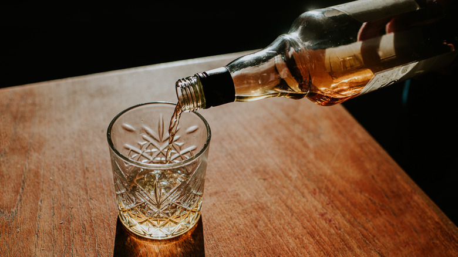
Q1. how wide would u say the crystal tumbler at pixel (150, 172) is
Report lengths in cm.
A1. 8.2

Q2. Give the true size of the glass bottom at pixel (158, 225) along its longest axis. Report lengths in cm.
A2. 6.5

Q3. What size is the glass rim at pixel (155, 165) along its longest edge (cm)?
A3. 8.2

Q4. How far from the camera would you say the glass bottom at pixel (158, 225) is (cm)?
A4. 49.0

